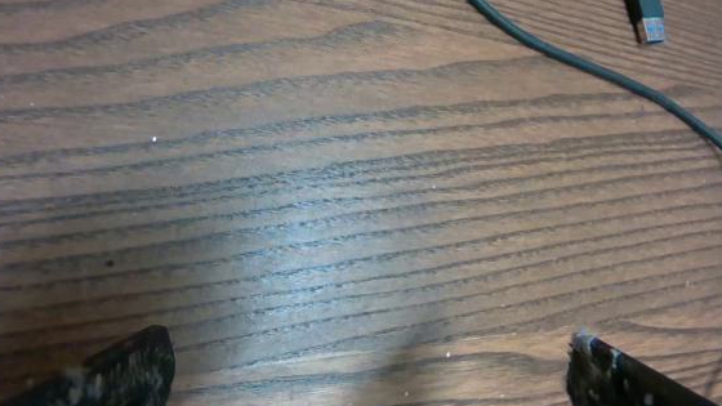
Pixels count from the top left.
Question: distance the surface at <107, 115> and the surface at <359, 8>
Report lengths in cm. Tell me briefly.
Answer: Straight line: 9.4 centimeters.

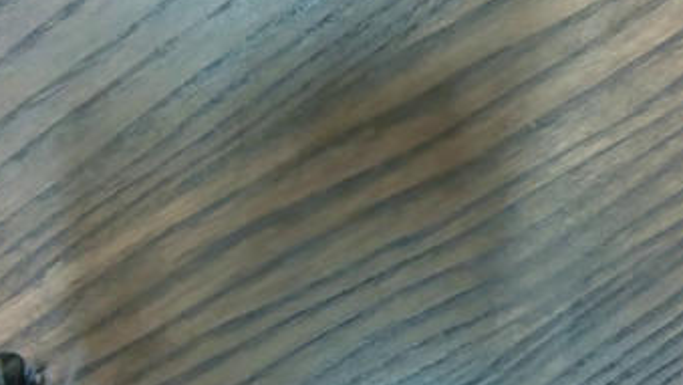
Question: distance the surface at <319, 162> and the surface at <180, 291>
Report lengths in cm. Tell me briefly.
Answer: Straight line: 4.3 centimeters.

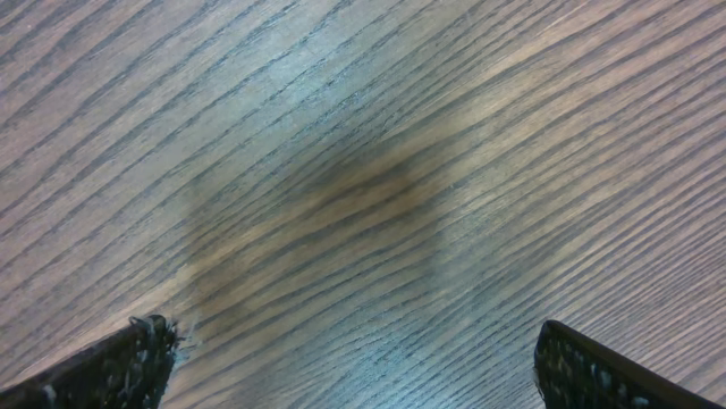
Question: distance the surface at <78, 77> and the surface at <701, 74>
Report lengths in cm. Tell me briefly.
Answer: Straight line: 24.1 centimeters.

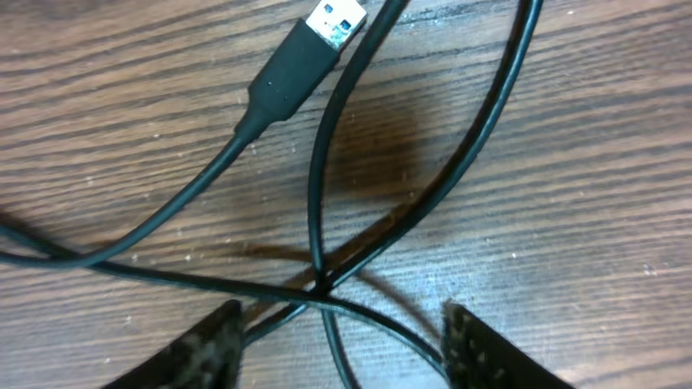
Question: distance the surface at <313, 79> and the surface at <255, 36>
Report lengths in cm. Tell me briefly.
Answer: Straight line: 2.1 centimeters.

